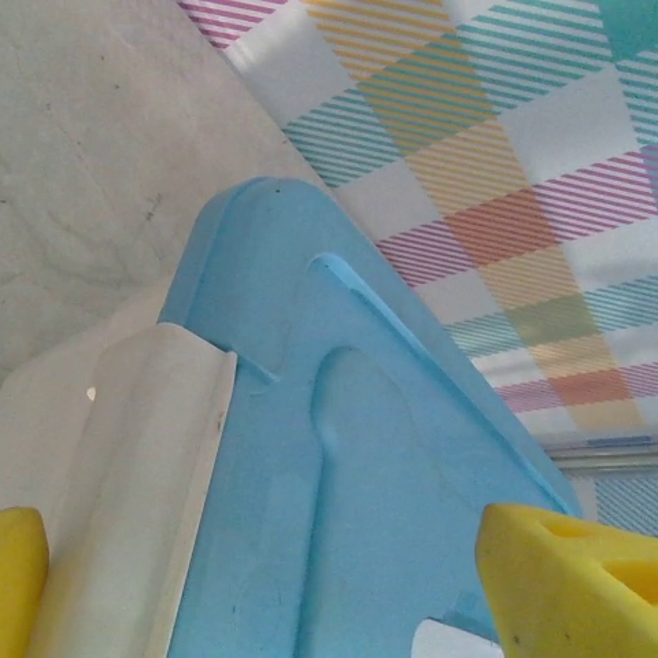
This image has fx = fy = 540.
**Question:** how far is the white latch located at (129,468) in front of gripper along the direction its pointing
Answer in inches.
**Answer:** 0.3

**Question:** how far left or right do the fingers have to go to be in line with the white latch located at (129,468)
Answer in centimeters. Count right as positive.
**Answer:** -2.4

